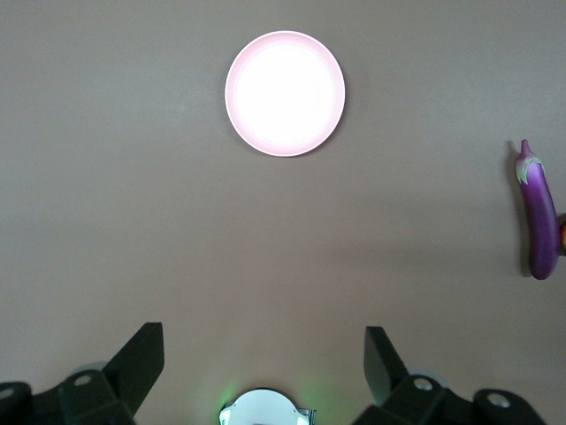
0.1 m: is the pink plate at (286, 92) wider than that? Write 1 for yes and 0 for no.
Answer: 1
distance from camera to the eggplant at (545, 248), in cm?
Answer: 59 cm
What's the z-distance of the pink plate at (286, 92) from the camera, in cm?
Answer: 58 cm
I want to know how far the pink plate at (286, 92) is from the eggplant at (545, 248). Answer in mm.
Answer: 523 mm
